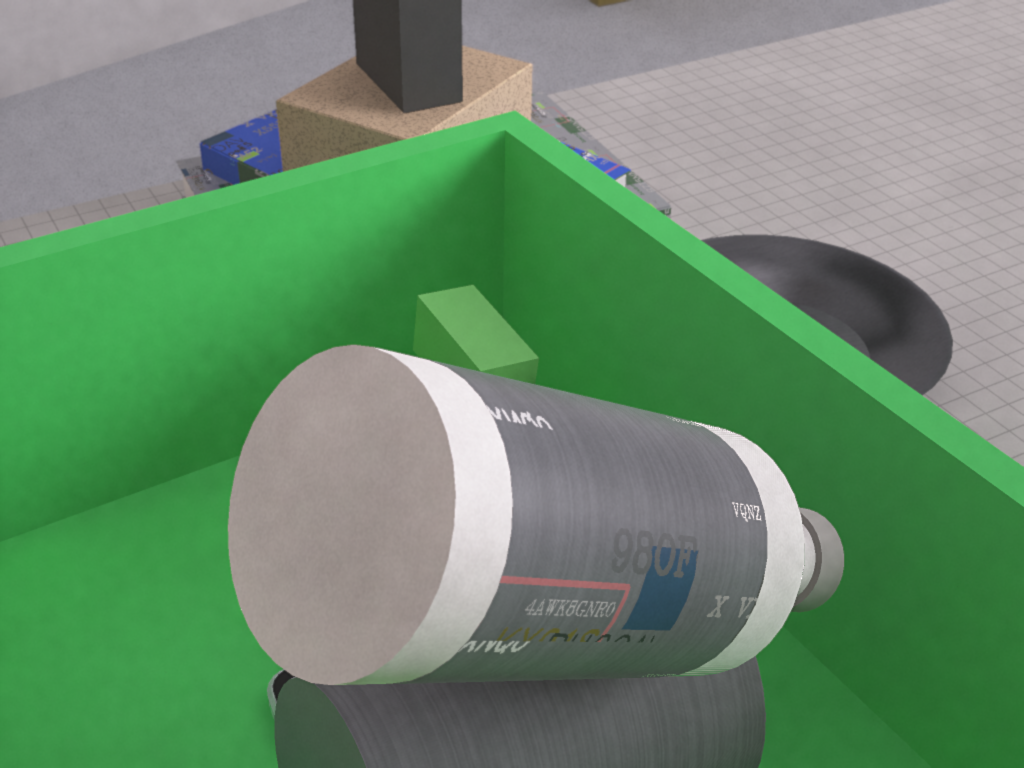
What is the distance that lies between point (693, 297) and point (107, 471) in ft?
0.789

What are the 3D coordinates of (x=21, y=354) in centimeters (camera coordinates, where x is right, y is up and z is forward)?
(-17.7, 1.1, 47.4)

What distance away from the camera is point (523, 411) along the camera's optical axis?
0.257 metres

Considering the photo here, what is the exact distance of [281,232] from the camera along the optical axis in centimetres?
50.8

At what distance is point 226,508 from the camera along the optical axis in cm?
52.9

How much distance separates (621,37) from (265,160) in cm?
273.0

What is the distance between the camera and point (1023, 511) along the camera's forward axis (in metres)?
0.363

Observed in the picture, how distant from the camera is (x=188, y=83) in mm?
3034

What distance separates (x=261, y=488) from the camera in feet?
0.868

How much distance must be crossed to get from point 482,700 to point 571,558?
9.5cm

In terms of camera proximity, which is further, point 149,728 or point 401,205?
point 401,205

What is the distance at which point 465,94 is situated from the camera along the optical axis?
655 millimetres

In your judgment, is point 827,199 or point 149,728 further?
point 827,199

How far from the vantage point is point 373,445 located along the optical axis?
245 mm

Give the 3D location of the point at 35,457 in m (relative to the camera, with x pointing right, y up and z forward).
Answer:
(-0.181, -0.028, 0.500)

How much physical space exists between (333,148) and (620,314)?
20.6cm

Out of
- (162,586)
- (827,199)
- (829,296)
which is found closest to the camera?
(162,586)
